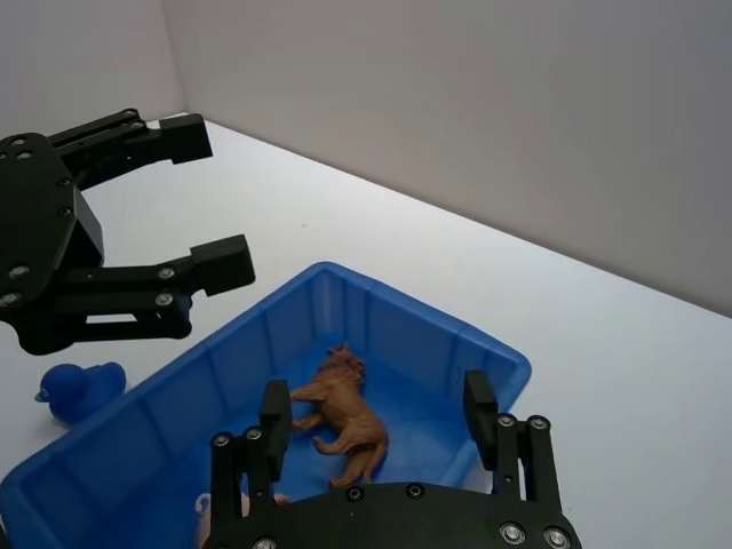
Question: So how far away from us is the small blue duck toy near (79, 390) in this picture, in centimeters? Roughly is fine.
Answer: Roughly 31 cm.

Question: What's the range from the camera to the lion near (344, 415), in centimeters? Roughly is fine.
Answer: Roughly 30 cm.

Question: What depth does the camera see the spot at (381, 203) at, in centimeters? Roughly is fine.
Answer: Roughly 57 cm.

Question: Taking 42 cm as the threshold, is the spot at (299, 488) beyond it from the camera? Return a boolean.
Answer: False

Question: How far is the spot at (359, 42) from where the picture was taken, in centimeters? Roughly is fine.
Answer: Roughly 53 cm.

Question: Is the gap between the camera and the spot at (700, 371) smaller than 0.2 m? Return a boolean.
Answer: False

